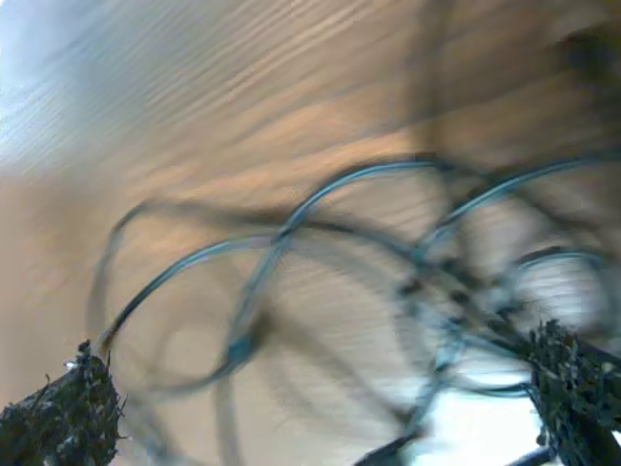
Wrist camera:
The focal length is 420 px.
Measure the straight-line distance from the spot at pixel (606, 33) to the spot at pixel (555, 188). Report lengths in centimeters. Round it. 5cm
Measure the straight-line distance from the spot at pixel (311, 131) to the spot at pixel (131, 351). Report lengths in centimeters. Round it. 23cm
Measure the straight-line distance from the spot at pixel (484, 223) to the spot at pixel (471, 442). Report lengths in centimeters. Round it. 9cm
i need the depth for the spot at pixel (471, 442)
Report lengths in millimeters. 172mm
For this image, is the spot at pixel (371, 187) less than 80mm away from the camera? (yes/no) No
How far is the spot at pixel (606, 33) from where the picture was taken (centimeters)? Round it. 14cm
